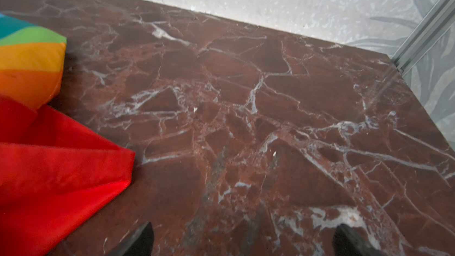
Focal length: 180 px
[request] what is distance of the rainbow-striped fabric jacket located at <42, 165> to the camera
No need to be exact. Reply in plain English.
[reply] Roughly 4 in from the viewpoint.
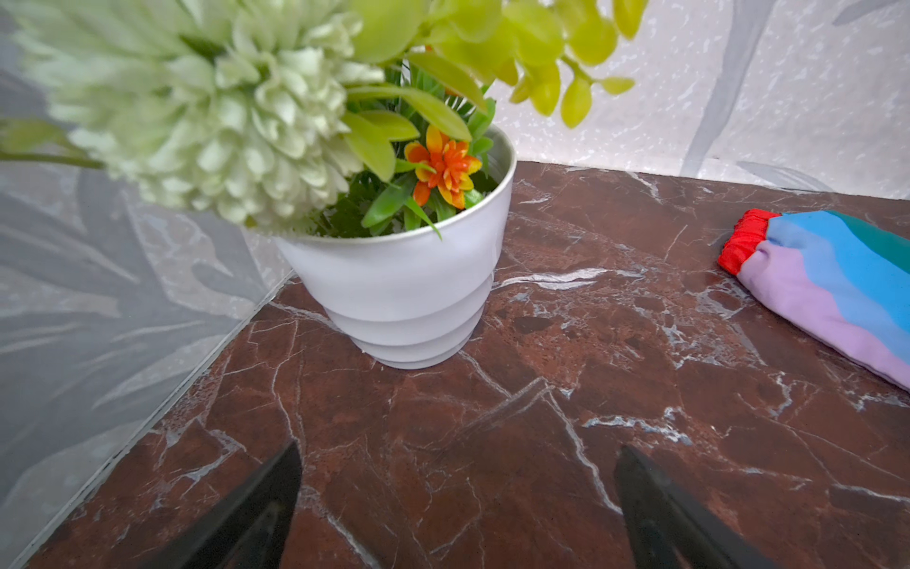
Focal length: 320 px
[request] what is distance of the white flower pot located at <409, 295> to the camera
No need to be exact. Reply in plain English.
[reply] Roughly 6 in from the viewpoint.
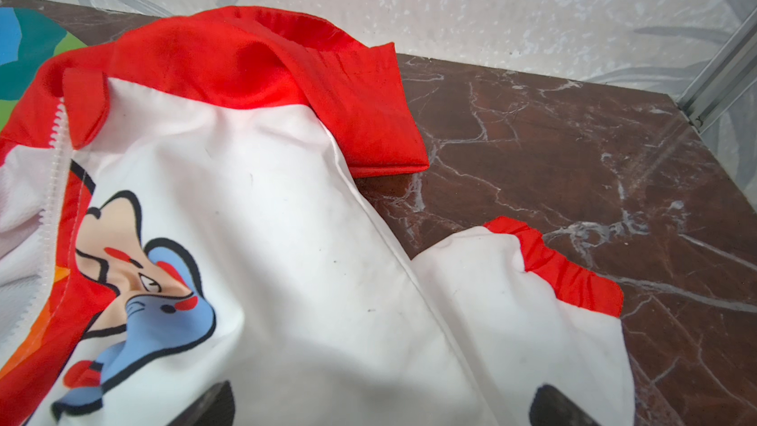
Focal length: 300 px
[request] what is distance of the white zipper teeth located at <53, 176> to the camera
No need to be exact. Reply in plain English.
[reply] Roughly 6 in from the viewpoint.
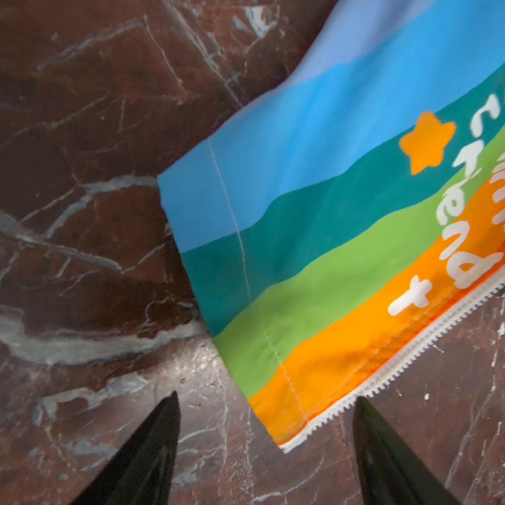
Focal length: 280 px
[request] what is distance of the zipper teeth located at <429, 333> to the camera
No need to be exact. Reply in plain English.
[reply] Roughly 6 in from the viewpoint.
